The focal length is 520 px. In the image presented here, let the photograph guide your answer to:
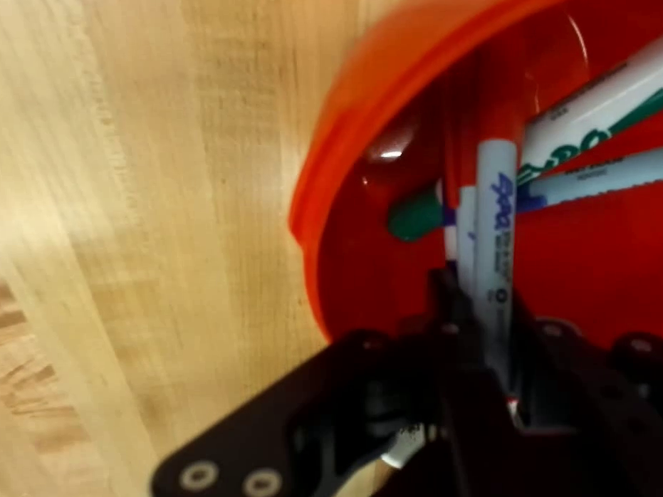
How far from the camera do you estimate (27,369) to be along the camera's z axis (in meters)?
0.24

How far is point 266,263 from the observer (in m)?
0.23

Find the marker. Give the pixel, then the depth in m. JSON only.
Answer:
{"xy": [496, 206], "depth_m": 0.128}

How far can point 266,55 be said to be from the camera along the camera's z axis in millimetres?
171

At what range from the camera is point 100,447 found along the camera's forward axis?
11.40 inches

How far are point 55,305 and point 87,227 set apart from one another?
43 millimetres

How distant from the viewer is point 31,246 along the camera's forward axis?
204mm

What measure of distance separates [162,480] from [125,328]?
0.17 meters

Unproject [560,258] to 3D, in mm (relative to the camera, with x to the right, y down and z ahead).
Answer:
(86, 4, 189)

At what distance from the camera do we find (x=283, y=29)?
6.58 inches

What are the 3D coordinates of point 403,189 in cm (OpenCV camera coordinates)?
(2.8, -2.3, 19.8)

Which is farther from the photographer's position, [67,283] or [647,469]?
[67,283]

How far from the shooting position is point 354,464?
113mm

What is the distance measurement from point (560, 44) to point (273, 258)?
13.6 centimetres

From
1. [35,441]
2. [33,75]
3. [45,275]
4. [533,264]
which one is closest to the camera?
[33,75]

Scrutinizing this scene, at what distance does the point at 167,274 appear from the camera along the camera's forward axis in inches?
8.75

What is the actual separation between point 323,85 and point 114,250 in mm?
104

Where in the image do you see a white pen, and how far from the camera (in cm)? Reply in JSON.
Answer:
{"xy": [622, 97], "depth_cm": 11.8}

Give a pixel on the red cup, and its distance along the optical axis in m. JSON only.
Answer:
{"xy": [619, 277], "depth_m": 0.178}

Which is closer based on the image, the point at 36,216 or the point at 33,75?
the point at 33,75
